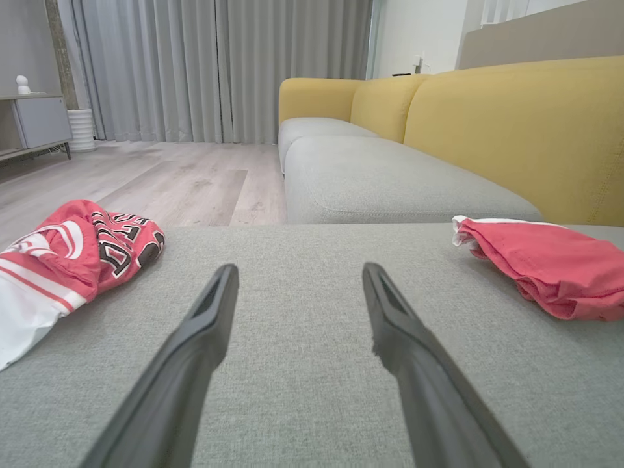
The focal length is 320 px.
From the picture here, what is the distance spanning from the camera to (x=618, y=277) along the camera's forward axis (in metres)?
0.256

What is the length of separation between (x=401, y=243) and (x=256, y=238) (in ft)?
0.613

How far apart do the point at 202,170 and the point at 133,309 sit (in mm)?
2206

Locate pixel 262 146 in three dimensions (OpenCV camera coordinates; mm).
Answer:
(-531, -929, 3403)

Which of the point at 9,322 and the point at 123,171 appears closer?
the point at 9,322

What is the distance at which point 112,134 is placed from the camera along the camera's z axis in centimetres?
339.4

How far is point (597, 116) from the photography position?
0.679 metres

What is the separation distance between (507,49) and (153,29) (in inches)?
126.13

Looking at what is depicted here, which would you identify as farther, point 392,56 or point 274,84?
point 274,84

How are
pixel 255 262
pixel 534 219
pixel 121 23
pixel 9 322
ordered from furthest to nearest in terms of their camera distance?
pixel 121 23, pixel 534 219, pixel 255 262, pixel 9 322

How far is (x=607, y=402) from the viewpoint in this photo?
0.676 ft

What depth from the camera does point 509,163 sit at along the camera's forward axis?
3.021 ft

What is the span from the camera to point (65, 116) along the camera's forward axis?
2.373 meters

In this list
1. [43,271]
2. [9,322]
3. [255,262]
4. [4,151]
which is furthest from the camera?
[4,151]

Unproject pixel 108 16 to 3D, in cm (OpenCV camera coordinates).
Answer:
(-199.1, -213.4, 301.5)

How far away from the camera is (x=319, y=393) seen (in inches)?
7.90

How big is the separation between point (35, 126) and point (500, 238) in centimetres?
281.7

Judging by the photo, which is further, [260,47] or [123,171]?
[260,47]

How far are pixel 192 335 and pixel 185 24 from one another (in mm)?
3906

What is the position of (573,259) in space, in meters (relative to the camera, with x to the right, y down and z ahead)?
(0.231, 0.023, 0.282)

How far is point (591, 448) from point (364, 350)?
144mm

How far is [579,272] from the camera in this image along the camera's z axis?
269 millimetres

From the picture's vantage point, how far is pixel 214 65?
329.3cm
